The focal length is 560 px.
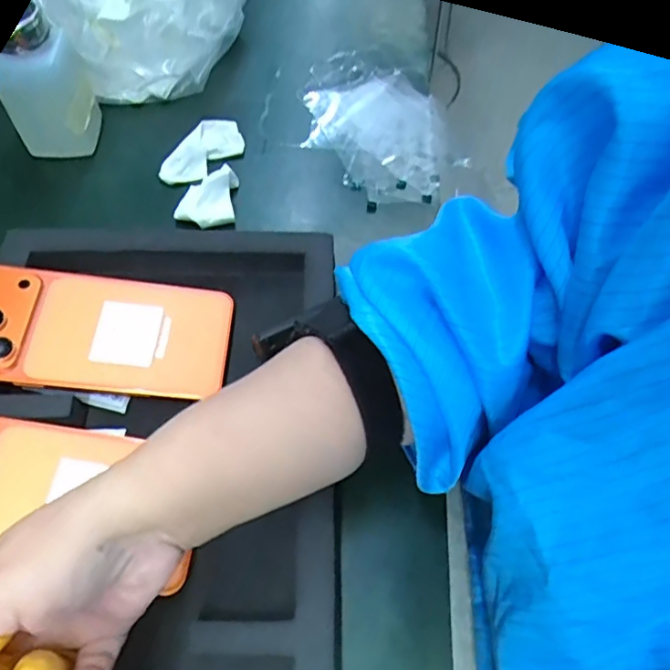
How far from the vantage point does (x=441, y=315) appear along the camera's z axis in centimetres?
23.2

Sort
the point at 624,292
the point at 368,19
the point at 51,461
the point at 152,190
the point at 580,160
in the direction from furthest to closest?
the point at 368,19
the point at 152,190
the point at 51,461
the point at 580,160
the point at 624,292

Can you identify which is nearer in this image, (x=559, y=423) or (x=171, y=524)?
(x=559, y=423)

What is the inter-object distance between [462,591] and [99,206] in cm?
36.3

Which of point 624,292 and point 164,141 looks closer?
point 624,292

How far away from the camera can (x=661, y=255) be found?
0.542ft

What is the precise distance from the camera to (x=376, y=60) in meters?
0.485

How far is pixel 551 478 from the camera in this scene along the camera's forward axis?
19.9 cm

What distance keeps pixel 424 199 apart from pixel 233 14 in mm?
215

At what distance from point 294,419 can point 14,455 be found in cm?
17.0

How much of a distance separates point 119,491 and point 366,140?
34.5cm

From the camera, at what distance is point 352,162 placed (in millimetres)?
436

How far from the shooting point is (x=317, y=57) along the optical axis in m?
0.498

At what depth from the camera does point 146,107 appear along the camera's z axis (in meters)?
0.479

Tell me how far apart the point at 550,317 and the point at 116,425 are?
249 millimetres

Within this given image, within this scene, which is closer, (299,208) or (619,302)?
(619,302)

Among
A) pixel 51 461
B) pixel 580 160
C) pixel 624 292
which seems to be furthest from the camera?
pixel 51 461

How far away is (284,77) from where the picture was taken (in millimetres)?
487

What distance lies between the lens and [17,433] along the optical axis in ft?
0.988

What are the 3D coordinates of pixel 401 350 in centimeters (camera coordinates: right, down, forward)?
(2.8, 0.7, 23.1)

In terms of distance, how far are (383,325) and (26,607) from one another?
0.545ft

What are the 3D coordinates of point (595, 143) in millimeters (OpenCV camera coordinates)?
(97, -71, 206)

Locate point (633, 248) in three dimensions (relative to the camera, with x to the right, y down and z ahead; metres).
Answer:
(0.091, -0.026, 0.169)
